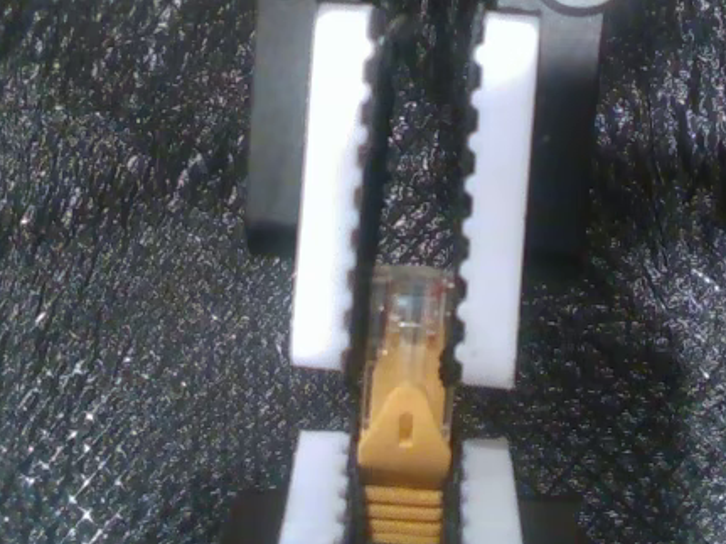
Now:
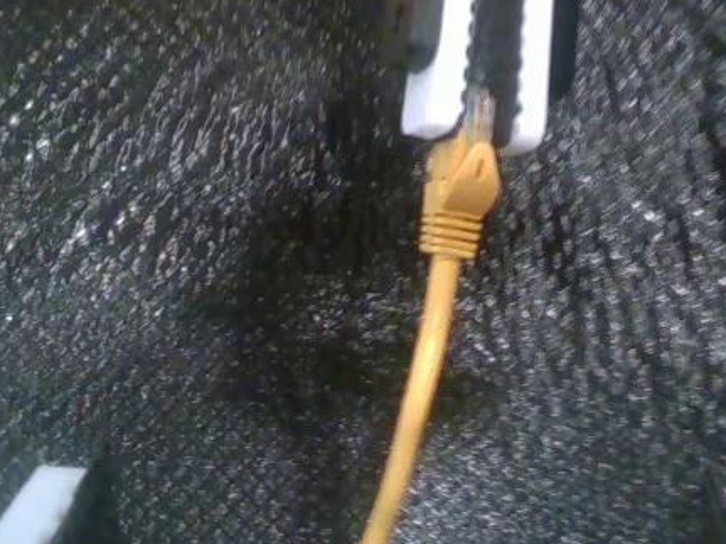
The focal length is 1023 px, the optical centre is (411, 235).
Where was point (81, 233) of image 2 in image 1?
[198, 158]
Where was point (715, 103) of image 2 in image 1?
out of view
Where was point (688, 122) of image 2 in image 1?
out of view
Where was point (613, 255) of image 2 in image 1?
out of view
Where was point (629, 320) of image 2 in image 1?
out of view
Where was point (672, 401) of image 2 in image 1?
out of view
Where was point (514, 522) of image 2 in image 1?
out of view
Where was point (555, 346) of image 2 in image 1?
out of view
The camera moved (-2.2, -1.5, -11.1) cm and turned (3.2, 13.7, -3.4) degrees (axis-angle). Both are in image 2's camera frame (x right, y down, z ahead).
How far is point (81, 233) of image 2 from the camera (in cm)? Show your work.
In image 1: (198, 158)
Lens distortion: small
With the camera's turn undone = (198, 158) rotated by (-3.2, -13.7, 3.4) degrees = (-71, 190)
Shift in x = -71 − 81 = -152 px
Pixels from centre = -71 − 411 = -482 px
Depth = (focal length × move right − pixels from centre × move ahead) / shift = (1023 × (-2.2) − (-482) × (-11.1)) / (-152) = (-2250.6 − 5350.2) / (-152) = -7600.8 / (-152) = 50.0 cm
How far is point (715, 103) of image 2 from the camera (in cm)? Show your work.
In image 1: out of view, so can't triangulate
Depth ≈ 52.7 cm
